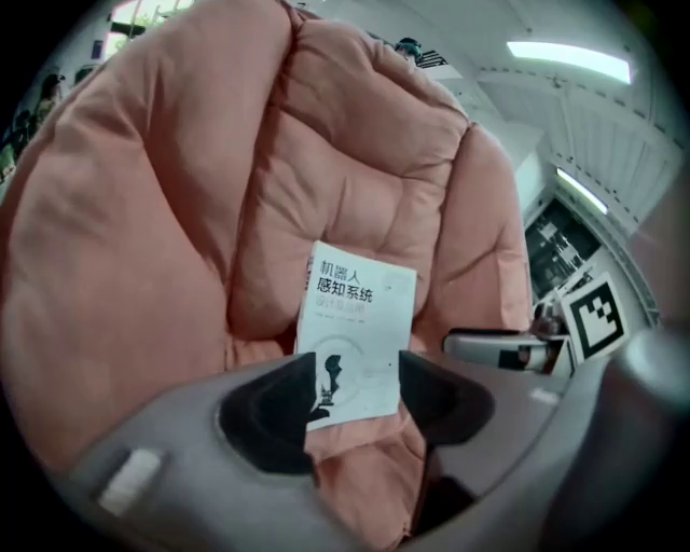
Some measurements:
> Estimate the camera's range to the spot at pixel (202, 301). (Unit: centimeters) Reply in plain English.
Around 11.9 centimeters.
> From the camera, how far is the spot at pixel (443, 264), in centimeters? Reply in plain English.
29.7 centimeters.
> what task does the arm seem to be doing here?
Picking up or placing a book on a chair
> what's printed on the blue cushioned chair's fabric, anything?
chair is pink, no print visible
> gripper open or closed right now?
The gripper is open, with a gap between its fingers.
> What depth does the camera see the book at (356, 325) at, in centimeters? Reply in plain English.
Estimated at 23.4 centimeters.
